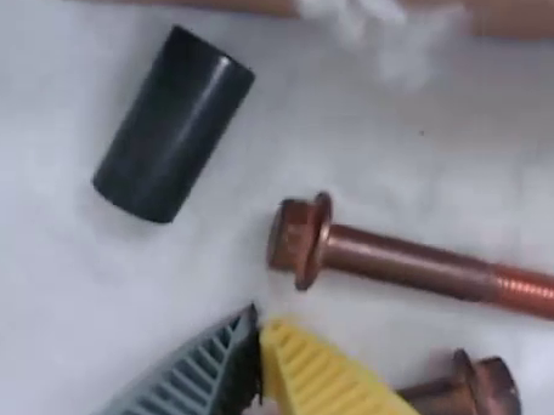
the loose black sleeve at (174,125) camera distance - 4.2 inches
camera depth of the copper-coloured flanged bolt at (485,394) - 4.7 inches
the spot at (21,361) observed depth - 5.2 inches
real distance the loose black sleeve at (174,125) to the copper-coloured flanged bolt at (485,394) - 3.5 inches
